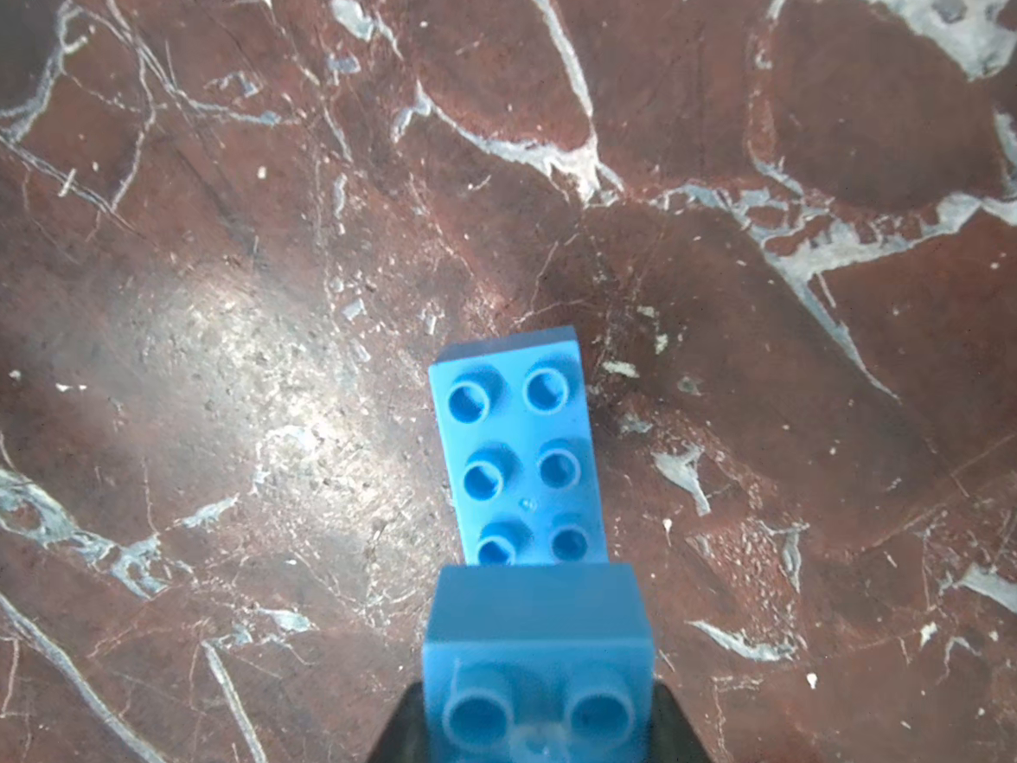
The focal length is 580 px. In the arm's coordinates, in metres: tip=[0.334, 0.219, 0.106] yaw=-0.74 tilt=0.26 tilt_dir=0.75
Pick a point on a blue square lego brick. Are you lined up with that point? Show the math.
Blue square lego brick: at (540, 677)
Spot straight below the gripper: (537, 712)
Gap right in the image ≈ 0.000 m
Gap up in the image ≈ 0.016 m
Image right, in the arm's axes = (cos(yaw), sin(yaw)) = (cos(-0.74), sin(-0.74)) = (0.738, -0.674)
Image up, in the arm's axes = (-sin(yaw), cos(yaw)) = (0.674, 0.738)
Move = gap right × image right + gap up × image up = 0.000 × (0.738, -0.674) + 0.016 × (0.674, 0.738) = (0.011, 0.012) m
Target = tip + move = (0.334, 0.219) + (0.011, 0.012) = (0.345, 0.231) m
Distance to move = √(0.011² + 0.012²) = 0.016 m
Lined up (within 0.02 m)? 0.016 < 0.02, so yes
